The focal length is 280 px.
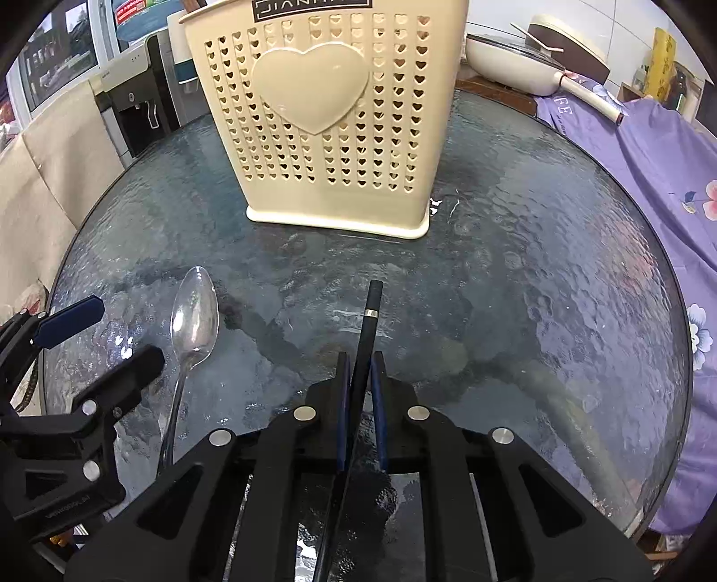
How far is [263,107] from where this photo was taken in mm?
117

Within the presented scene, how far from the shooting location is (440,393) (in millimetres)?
125

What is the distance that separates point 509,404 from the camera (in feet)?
0.39

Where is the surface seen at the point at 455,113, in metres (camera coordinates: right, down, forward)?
(0.147, -0.266, 0.335)

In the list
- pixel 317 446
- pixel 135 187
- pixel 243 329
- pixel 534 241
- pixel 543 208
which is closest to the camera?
pixel 317 446

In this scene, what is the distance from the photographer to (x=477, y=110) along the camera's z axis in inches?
13.93

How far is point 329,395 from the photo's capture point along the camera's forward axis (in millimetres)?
89

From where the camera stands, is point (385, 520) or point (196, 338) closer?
point (385, 520)

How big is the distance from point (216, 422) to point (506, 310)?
0.17m

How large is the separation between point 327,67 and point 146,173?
340 mm

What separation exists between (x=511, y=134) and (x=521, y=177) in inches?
5.28

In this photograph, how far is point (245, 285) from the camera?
0.16 metres

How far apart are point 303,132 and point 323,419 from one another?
0.443 feet

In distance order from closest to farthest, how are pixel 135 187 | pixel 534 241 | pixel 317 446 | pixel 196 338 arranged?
pixel 317 446 < pixel 196 338 < pixel 534 241 < pixel 135 187

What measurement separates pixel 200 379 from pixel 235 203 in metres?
0.15

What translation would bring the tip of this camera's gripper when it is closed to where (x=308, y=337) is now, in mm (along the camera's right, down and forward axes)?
(-27, -11, 14)

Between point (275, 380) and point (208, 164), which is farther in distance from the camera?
point (208, 164)

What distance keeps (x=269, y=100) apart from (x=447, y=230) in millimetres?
143

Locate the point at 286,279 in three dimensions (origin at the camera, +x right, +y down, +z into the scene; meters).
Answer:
(-0.044, -0.006, 0.164)

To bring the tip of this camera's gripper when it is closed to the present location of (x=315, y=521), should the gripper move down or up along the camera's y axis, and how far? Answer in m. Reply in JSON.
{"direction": "down", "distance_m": 0.067}

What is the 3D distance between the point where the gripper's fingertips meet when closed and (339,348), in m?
0.02

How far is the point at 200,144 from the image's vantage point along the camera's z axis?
0.976 ft

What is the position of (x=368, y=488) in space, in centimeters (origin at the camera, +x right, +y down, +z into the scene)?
(0.4, 8.9, 10.0)

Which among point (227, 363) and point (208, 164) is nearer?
point (227, 363)

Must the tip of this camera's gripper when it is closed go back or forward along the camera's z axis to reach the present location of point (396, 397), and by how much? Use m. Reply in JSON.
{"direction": "back", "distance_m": 0.042}

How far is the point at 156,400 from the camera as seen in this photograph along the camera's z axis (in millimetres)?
119

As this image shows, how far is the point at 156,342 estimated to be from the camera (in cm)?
13.9
